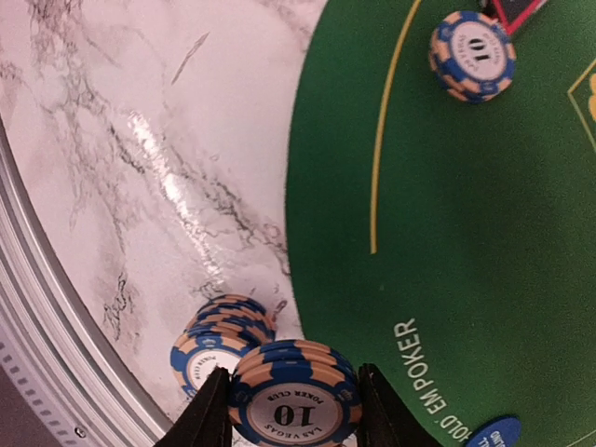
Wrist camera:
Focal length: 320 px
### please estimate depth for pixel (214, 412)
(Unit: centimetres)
6.9 centimetres

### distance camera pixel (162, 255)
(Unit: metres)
0.143 metres

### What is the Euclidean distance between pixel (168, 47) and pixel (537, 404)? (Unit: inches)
12.2 inches

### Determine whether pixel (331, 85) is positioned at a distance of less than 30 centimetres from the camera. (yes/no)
Yes

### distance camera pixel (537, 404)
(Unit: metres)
0.151 metres

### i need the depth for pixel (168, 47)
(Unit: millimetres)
128 millimetres

